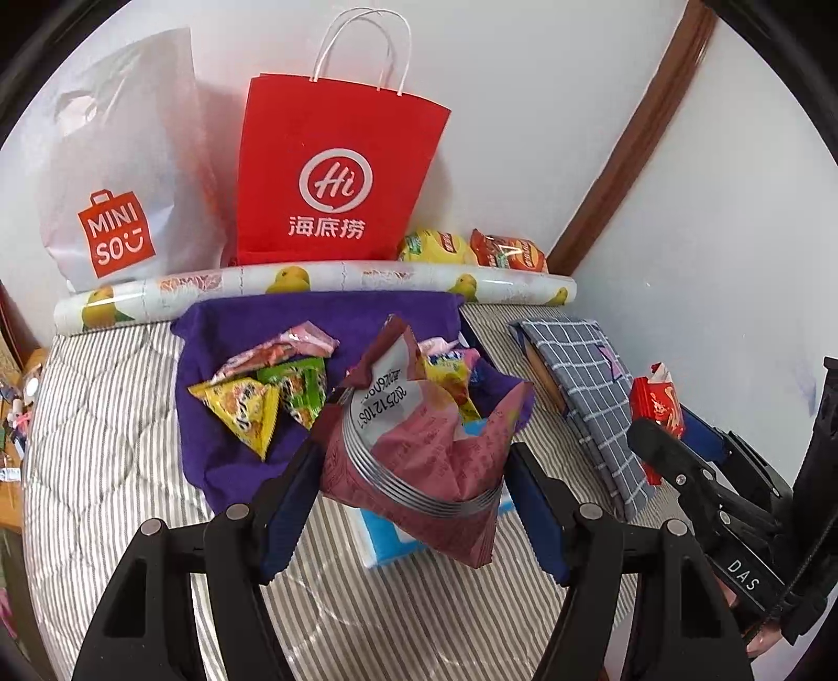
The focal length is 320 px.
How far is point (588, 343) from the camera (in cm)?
51.3
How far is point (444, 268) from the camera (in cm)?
44.1
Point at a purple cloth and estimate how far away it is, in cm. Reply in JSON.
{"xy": [216, 329], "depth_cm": 30.6}
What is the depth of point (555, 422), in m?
0.406
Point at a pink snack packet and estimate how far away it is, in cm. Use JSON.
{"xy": [403, 459], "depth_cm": 8.4}
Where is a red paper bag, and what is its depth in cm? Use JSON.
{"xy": [335, 157], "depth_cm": 29.2}
